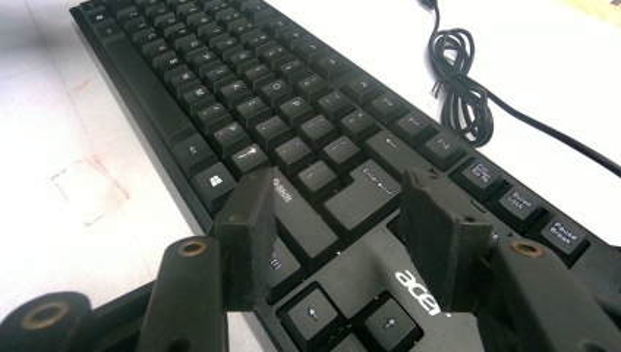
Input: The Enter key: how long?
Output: 3.5 centimetres
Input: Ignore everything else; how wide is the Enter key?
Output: 2.0 centimetres
